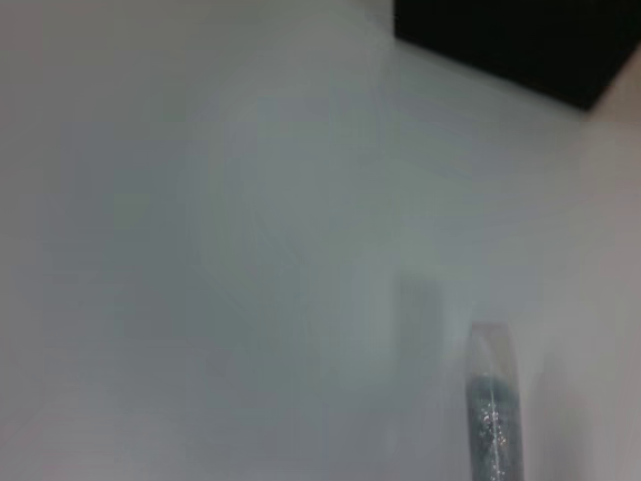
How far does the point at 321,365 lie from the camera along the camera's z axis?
22.8 centimetres

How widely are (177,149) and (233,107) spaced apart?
2.5 cm

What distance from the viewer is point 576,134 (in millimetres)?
231

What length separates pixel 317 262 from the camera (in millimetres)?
233

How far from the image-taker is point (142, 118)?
0.25 metres

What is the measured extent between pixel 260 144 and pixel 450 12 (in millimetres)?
78

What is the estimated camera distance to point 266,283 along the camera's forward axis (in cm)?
23.4

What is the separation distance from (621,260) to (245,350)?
129mm

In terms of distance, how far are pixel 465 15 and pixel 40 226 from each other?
16.3cm

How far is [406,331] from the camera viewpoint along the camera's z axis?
0.23 m

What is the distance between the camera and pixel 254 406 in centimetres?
22.8

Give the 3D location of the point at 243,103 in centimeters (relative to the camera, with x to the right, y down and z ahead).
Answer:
(-2.8, -4.9, 24.4)

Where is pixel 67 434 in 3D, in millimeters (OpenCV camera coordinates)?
(-85, 66, 232)

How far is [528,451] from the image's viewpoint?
216mm

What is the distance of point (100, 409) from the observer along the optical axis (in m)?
0.23

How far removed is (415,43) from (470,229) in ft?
0.23

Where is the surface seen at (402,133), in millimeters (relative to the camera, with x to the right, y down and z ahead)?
(29, -37, 237)

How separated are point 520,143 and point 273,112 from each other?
0.09 meters
